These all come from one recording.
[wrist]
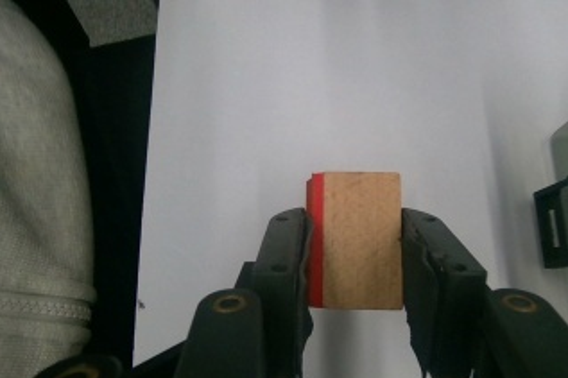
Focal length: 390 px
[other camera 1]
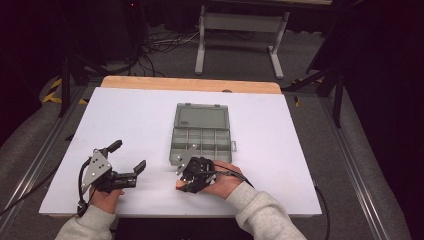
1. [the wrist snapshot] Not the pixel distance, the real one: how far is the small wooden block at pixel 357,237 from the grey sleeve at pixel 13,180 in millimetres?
186 mm.
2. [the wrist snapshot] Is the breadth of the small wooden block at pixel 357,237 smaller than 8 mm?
No.
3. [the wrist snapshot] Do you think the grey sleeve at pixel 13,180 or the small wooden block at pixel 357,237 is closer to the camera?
The small wooden block.
